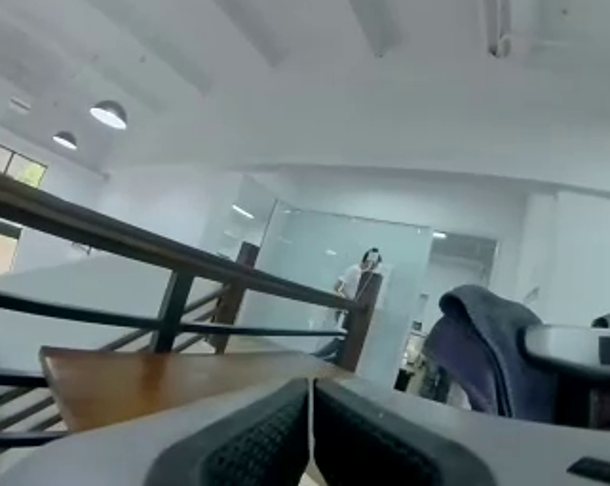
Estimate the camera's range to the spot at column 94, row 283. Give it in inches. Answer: Somewhere near 74.4 inches.
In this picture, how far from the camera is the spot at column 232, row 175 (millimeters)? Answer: I'd say 4188 millimeters.
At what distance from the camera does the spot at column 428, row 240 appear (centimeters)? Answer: Estimated at 467.1 centimeters.
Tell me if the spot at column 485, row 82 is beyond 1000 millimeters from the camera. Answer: Yes
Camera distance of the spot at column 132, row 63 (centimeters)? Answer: Its depth is about 403.3 centimeters.
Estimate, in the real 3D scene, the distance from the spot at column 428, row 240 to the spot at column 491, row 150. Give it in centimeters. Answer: ~248.9 centimeters
